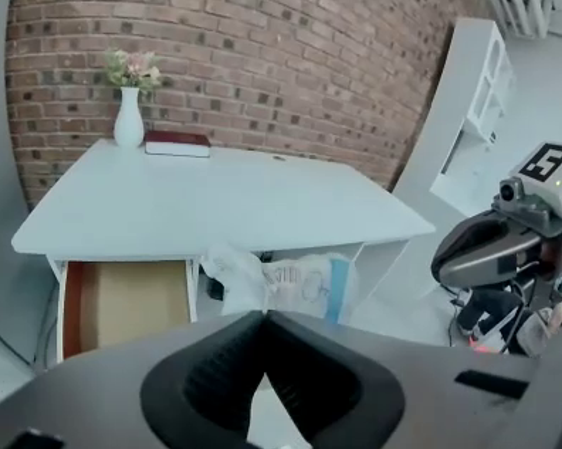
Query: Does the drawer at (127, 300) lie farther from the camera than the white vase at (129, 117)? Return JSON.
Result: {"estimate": false}
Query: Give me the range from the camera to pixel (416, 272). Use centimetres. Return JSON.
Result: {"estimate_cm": 142.6}
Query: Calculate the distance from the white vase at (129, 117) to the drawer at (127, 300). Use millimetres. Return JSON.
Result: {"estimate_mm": 598}
